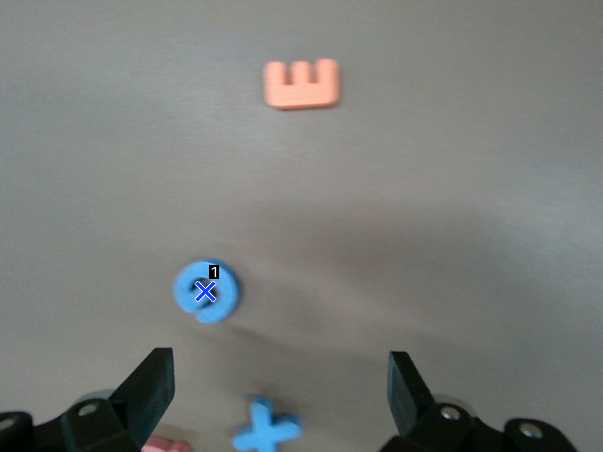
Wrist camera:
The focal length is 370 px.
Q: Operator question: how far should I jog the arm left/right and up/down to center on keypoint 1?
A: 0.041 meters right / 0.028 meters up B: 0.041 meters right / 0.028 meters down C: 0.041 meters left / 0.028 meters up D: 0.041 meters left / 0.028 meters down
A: C
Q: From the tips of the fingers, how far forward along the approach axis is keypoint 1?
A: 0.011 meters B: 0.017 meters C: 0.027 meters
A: C
